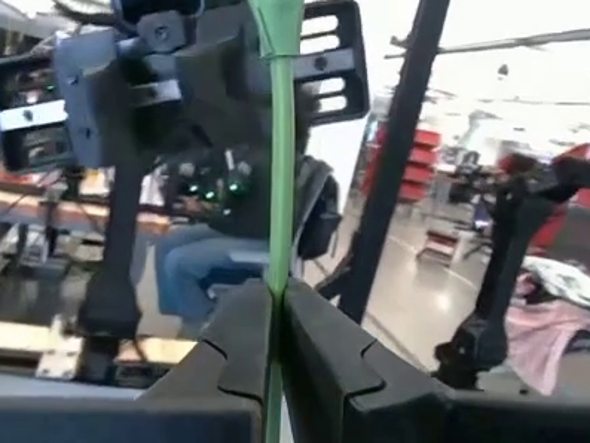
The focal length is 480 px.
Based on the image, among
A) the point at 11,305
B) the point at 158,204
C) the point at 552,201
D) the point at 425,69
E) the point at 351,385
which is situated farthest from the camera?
the point at 11,305

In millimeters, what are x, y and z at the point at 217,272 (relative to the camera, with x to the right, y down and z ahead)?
(-336, 221, 2050)

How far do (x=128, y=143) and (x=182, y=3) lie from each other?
0.258 feet

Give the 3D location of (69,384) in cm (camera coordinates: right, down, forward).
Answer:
(-31.6, 22.9, 63.7)

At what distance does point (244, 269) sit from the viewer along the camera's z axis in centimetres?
211.5

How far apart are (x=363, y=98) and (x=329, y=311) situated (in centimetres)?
16.9

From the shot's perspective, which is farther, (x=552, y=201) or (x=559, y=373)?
(x=559, y=373)

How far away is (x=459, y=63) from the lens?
532.3cm

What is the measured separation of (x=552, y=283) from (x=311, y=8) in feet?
9.245

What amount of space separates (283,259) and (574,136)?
17.870 feet

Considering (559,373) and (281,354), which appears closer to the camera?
(281,354)

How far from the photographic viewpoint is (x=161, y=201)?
1.897 metres

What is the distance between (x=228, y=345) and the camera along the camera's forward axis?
7.2 cm

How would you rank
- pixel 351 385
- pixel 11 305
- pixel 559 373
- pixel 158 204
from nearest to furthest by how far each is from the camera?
pixel 351 385 → pixel 158 204 → pixel 11 305 → pixel 559 373

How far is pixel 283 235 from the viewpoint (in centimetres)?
10.5

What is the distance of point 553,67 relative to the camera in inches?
190.23

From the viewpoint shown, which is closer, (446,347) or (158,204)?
(446,347)

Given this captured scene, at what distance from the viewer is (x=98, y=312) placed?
632 mm

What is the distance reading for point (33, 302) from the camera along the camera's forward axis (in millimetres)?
2173

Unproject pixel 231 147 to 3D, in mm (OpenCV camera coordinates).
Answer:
(-28, -32, 208)

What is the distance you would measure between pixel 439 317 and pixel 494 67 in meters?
2.787

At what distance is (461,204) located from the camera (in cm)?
543.4

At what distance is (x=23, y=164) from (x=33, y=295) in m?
2.375
